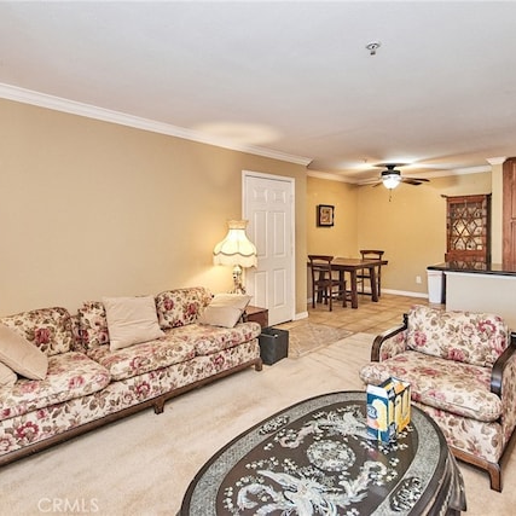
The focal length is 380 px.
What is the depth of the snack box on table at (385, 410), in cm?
167.9
